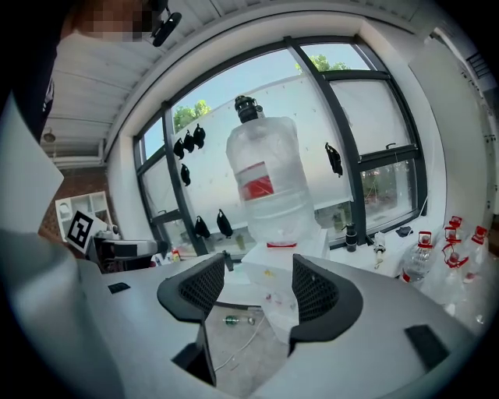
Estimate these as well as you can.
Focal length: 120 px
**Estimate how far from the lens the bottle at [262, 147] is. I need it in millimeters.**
Maybe 332mm.

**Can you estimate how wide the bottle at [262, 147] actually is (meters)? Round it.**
0.22m or so.

